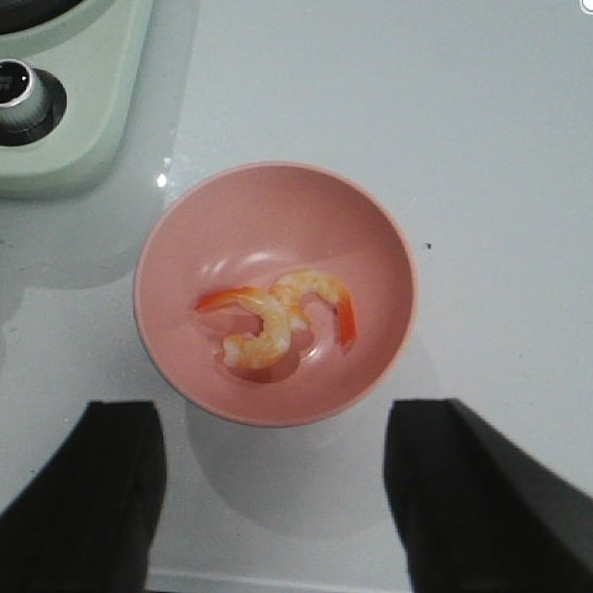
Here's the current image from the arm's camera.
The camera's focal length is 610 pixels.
From the viewpoint of this photo, the pink bowl is 341 millimetres away.
The physical width of the pink bowl comes out to 132 millimetres.
